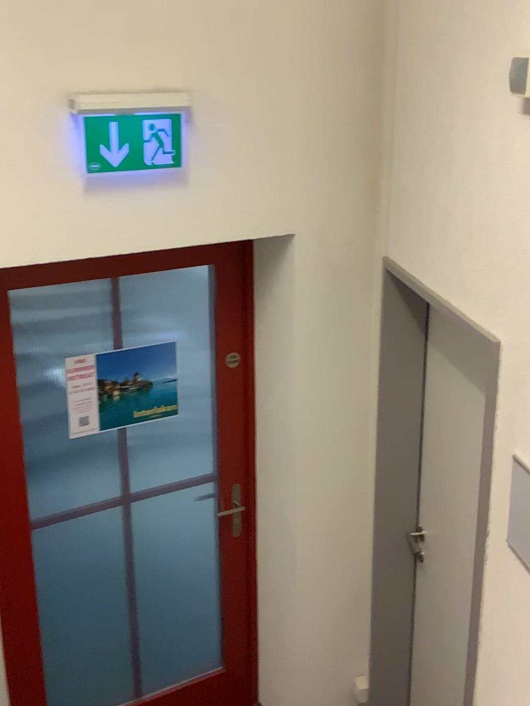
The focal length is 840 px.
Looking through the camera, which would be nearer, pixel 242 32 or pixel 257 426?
pixel 242 32

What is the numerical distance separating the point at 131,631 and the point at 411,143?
83.2 inches

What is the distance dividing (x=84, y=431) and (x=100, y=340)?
32cm

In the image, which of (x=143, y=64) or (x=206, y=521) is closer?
(x=143, y=64)

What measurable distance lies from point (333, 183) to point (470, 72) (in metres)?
0.83

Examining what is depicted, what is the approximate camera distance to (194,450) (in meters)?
3.21

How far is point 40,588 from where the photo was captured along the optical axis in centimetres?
301

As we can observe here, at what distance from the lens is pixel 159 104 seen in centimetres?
236

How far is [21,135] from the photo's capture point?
2.21 metres

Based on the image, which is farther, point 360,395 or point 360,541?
point 360,541

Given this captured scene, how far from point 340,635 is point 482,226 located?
1973mm

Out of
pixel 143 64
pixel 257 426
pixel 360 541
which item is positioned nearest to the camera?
pixel 143 64

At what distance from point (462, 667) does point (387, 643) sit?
1024 millimetres

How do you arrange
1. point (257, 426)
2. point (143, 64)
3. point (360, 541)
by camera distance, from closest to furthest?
point (143, 64) → point (257, 426) → point (360, 541)

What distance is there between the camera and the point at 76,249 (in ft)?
7.78

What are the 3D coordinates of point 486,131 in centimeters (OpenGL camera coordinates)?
(50, 51, -191)

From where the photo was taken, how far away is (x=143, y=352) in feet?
9.81

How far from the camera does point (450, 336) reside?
2.59 meters

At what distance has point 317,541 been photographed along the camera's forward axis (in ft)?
10.3

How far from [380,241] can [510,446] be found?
1.17m

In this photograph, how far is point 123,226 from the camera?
2432 mm

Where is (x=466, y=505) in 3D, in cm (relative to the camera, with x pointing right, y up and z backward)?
(66, -50, -279)

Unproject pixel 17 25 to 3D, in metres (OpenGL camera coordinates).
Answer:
(-0.64, 0.85, -2.12)
